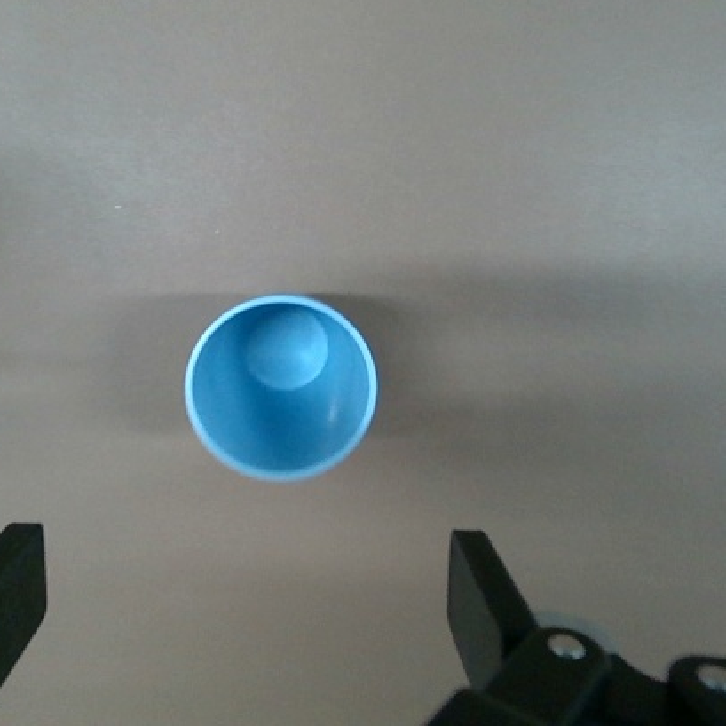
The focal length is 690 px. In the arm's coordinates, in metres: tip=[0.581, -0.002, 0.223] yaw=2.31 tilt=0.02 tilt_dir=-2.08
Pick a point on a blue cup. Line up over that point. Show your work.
Blue cup: at (279, 387)
Spot straight below the gripper: (276, 393)
Error right in the image ≈ 0.002 m
Error up in the image ≈ 0.001 m
Image right, in the arm's axes = (cos(yaw), sin(yaw)) = (cos(2.31), sin(2.31)) = (-0.674, 0.739)
Image up, in the arm's axes = (-sin(yaw), cos(yaw)) = (-0.739, -0.674)
Move = error right × image right + error up × image up = 0.002 × (-0.674, 0.739) + 0.001 × (-0.739, -0.674) = (-0.002, 0.001) m
Goal = tip + move = (0.581, -0.002) + (-0.002, 0.001) = (0.579, -0.001) m
Distance to move = √((-0.002)² + 0.001²) = 0.002 m
Lined up already (within 0.02 m)? 0.002 < 0.02, so yes
